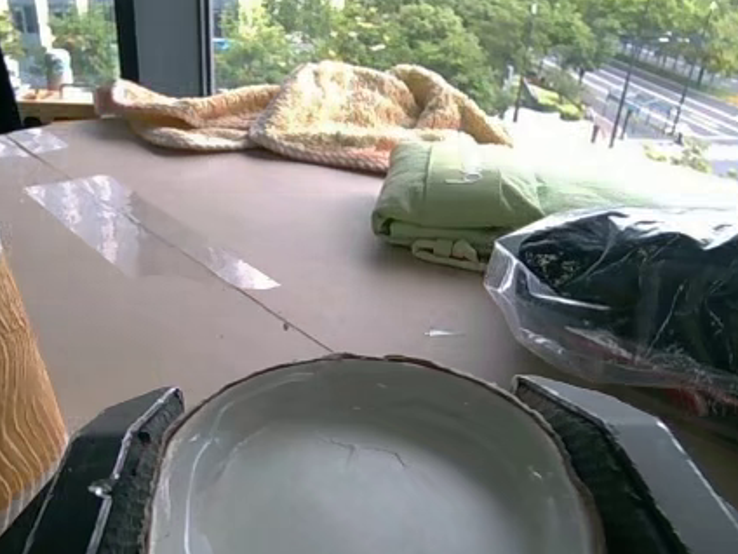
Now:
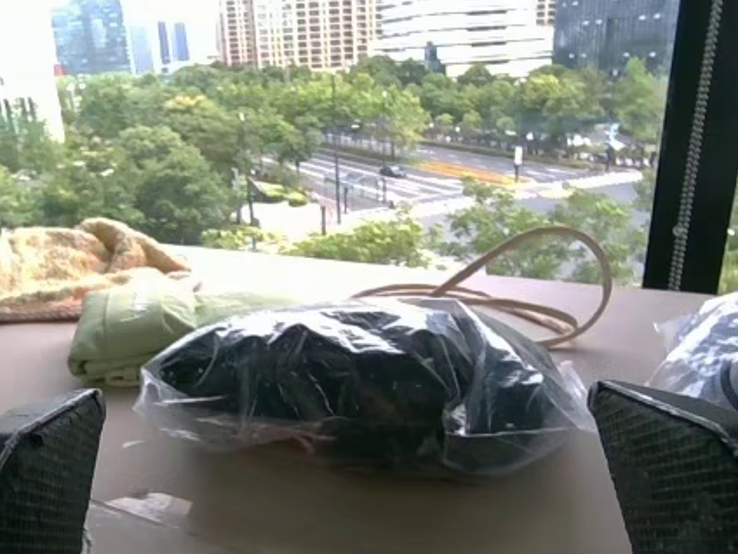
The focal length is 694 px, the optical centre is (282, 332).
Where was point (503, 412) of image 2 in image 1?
out of view
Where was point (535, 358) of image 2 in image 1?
out of view
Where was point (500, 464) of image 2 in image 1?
out of view
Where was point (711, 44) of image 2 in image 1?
out of view
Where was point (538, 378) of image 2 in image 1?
out of view
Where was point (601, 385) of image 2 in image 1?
on the gripper
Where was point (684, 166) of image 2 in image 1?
out of view
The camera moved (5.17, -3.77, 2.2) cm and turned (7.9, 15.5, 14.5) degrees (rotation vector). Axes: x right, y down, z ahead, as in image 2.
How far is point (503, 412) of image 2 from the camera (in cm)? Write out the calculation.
Same point in image 1: out of view, so can't triangulate
Depth by eye ≈ 29.7 cm
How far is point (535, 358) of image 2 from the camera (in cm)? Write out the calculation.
Same point in image 1: out of view, so can't triangulate
Depth by eye ≈ 32.0 cm
